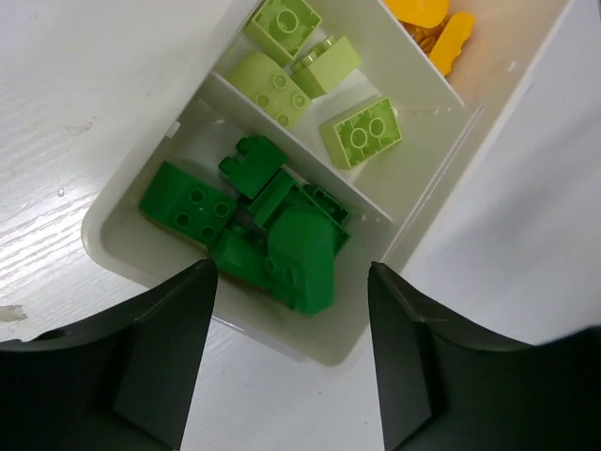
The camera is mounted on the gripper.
Question: Which way along the image's horizontal axis does the white divided tray near (452, 119) need to go to meet the dark green lego near (176, 201)? Reply with left or right.
Answer: left

Question: To head to the dark green lego near (176, 201), should the white divided tray near (452, 119) move down or up in the image?
Answer: down

